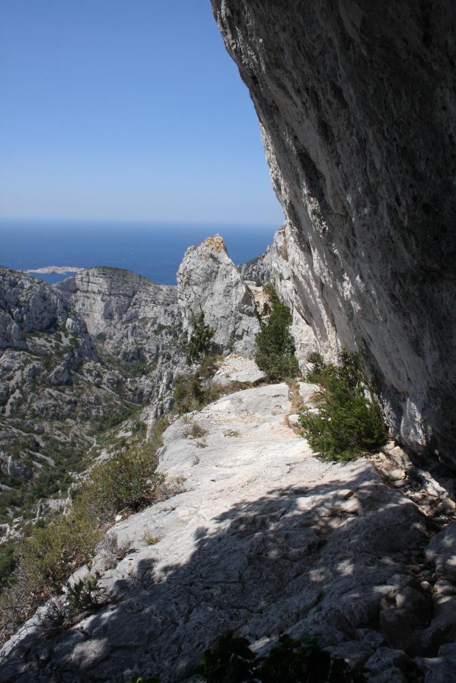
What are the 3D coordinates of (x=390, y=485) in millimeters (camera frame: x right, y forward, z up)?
(2224, 5582, -1967)

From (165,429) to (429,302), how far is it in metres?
10.1

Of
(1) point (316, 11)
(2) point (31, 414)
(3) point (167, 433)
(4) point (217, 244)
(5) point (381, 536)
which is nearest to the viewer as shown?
(1) point (316, 11)

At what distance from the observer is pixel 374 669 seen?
268 centimetres

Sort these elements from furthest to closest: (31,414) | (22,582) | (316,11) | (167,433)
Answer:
1. (31,414)
2. (167,433)
3. (22,582)
4. (316,11)

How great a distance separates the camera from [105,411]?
7356cm

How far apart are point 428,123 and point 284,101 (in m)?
2.13

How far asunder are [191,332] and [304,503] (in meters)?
17.8

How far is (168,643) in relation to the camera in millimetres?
3922

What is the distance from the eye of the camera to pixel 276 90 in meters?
4.73

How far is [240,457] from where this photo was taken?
8.67 m

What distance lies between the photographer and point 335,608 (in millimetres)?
3432

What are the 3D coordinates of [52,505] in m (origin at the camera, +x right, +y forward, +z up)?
(-15.63, 36.47, -14.68)

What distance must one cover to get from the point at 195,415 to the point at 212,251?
47.1 ft

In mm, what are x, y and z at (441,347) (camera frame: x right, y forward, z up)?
(2200, 4199, -60)

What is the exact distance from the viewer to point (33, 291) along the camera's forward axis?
254 ft

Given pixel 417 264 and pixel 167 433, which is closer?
pixel 417 264

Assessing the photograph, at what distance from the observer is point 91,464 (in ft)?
157

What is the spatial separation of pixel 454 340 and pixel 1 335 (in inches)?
3042

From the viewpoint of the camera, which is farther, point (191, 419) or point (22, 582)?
point (191, 419)

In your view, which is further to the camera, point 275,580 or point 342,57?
point 275,580

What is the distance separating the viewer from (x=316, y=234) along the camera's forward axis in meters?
6.69

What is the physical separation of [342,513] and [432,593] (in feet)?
5.49
